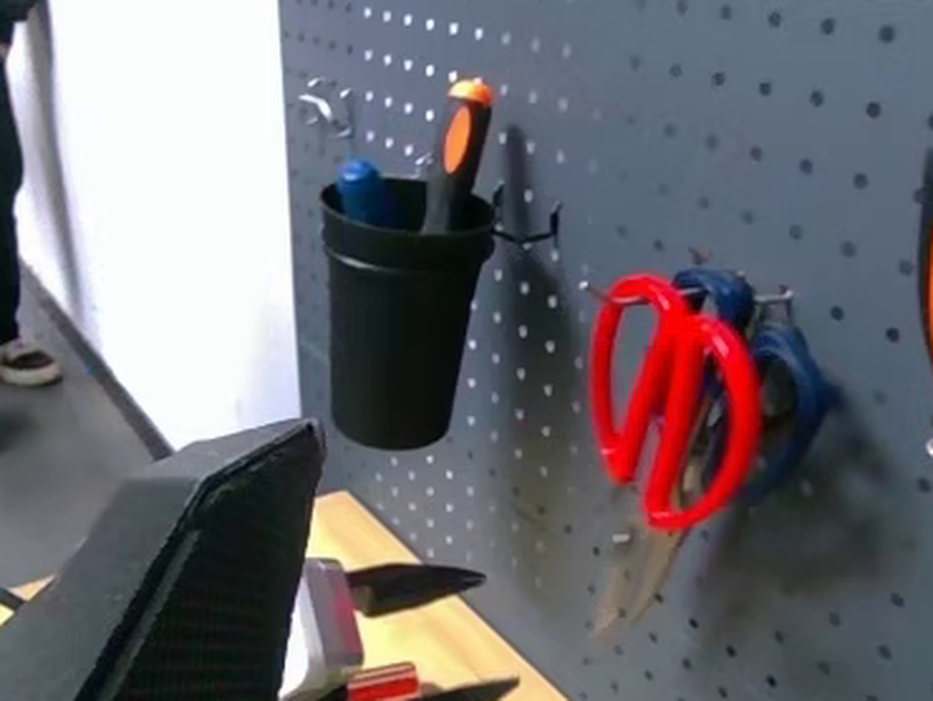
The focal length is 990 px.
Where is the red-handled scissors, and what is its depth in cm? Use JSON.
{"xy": [692, 341], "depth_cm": 34.5}
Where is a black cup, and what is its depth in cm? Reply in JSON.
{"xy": [399, 283], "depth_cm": 43.8}
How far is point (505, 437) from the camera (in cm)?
56.8
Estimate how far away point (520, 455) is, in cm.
56.0
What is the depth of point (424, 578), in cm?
46.3
